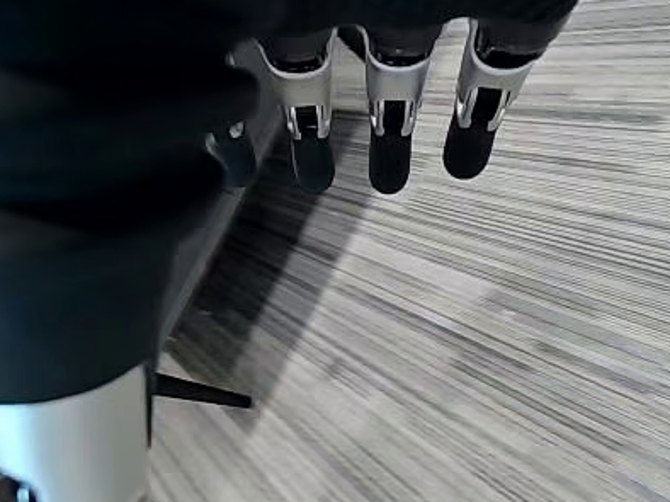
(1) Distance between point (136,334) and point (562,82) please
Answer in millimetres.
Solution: 928 mm
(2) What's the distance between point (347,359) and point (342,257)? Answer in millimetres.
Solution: 218 mm
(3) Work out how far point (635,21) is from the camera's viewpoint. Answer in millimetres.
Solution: 827 mm
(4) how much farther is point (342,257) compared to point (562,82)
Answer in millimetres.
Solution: 188 mm
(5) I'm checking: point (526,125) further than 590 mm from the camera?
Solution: yep
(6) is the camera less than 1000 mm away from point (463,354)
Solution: yep
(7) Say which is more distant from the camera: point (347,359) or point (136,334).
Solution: point (347,359)
